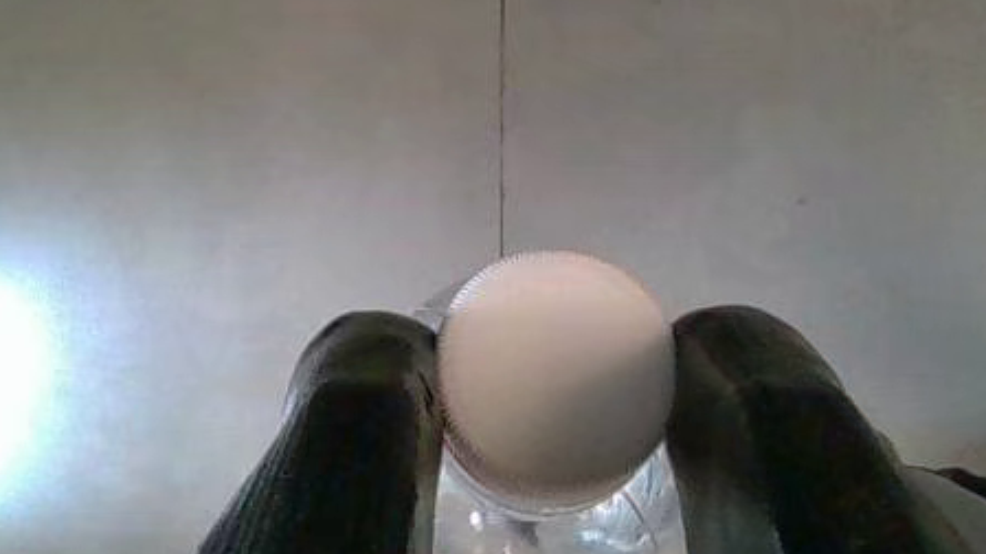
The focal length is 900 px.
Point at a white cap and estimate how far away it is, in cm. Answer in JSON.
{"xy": [556, 348], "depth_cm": 9.4}
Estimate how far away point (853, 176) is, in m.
0.59
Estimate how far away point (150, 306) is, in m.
0.69
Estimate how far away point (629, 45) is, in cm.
60.8
